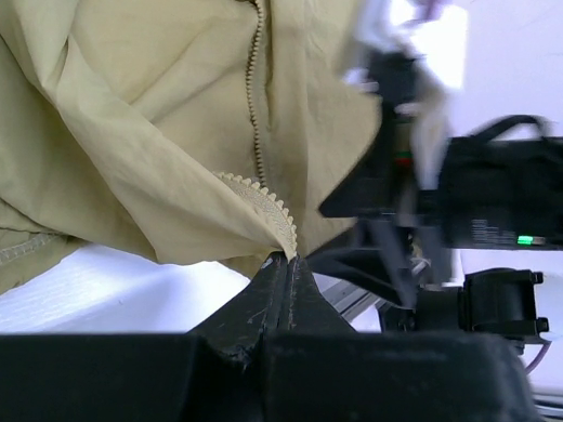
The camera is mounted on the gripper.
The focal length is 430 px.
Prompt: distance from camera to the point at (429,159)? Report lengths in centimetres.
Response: About 18.5 cm.

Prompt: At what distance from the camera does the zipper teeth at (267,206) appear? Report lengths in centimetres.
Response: About 14.9 cm.

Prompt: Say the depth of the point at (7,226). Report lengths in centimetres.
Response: About 16.0 cm.

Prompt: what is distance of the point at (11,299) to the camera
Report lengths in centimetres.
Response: About 17.0 cm.

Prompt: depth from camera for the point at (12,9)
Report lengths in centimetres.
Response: About 16.3 cm.

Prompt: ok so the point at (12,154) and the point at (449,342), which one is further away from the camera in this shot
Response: The point at (12,154).

